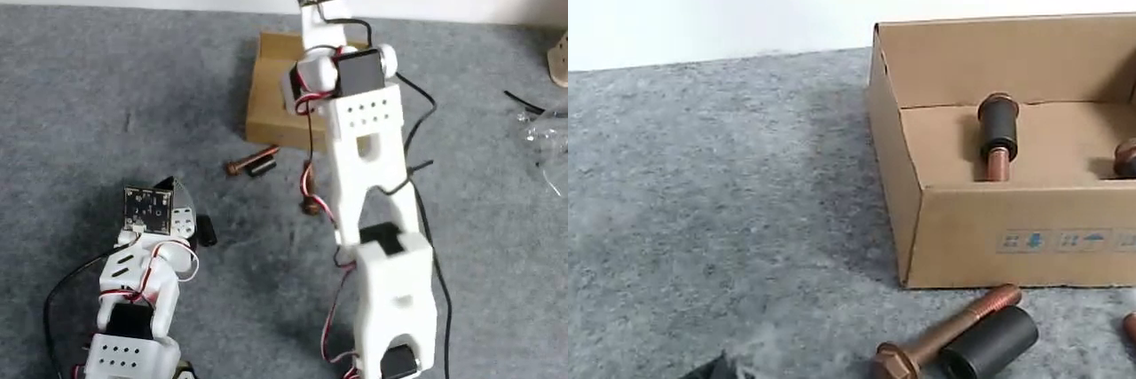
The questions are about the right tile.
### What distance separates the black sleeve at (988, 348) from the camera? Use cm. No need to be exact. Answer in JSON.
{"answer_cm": 22}

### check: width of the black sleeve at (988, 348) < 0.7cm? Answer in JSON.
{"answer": false}

